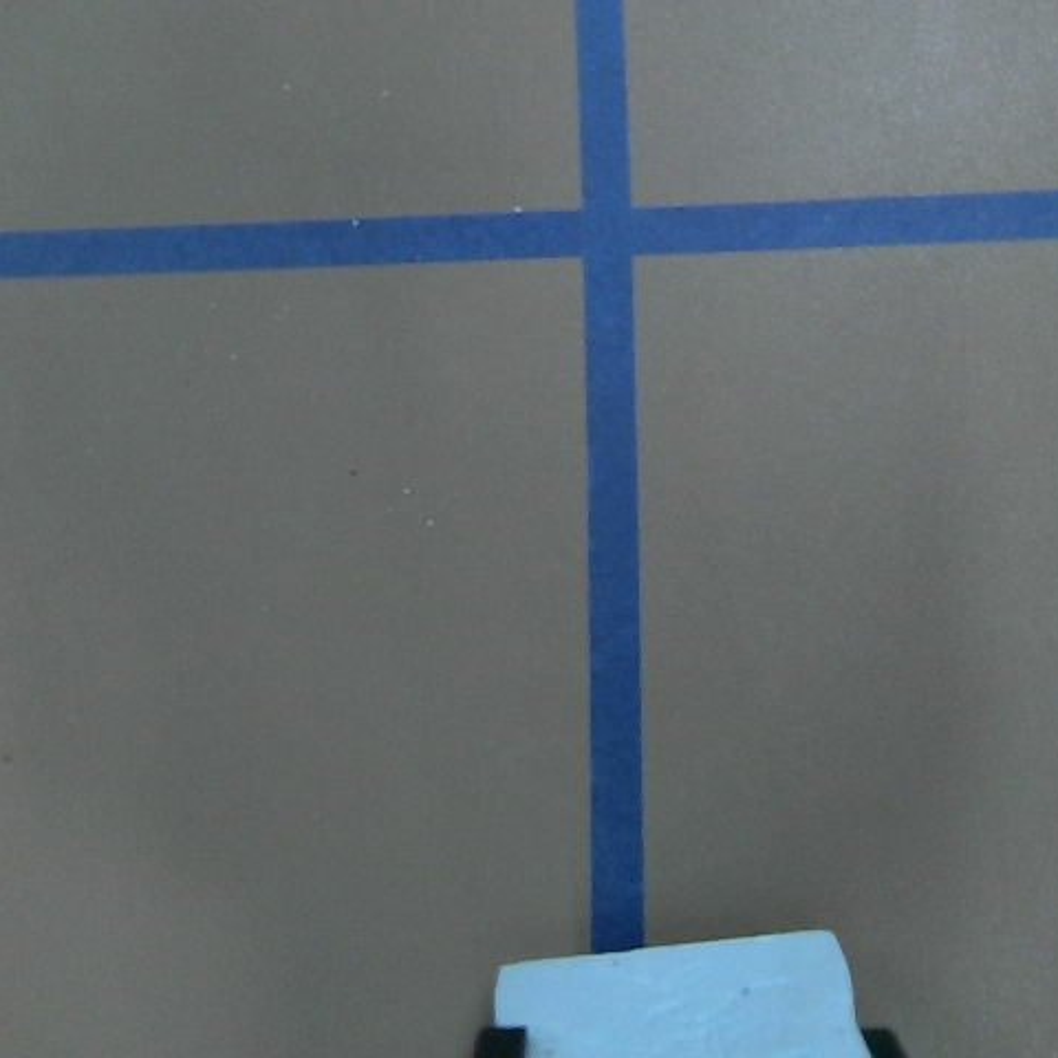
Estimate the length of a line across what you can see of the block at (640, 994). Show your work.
Real span: about 5.9 cm
Endpoints: (499, 994), (849, 994)
Span in pixels = 849 - 499 = 350 px
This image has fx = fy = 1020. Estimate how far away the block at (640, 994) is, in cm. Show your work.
Distance = focal length * real span / span in pixels = 1020 * 5.9 / 350 = 17.2 cm
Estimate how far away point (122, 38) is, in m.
0.22
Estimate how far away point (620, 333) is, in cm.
20.4
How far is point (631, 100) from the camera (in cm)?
20.9
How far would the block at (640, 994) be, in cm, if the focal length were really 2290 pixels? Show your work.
Distance = focal length * real span / span in pixels = 2290 * 5.9 / 350 = 38.6 cm
